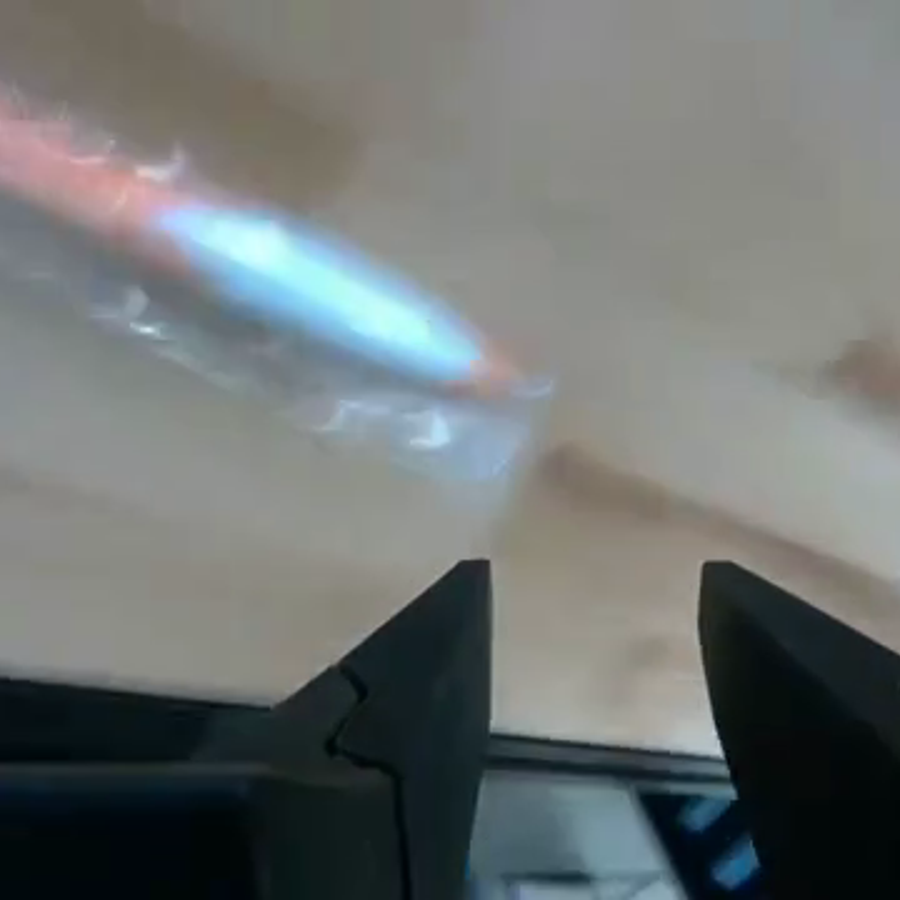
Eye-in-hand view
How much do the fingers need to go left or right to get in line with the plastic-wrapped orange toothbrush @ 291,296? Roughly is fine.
5 cm left.
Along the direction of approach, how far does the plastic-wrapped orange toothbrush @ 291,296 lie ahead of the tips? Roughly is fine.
6 cm.
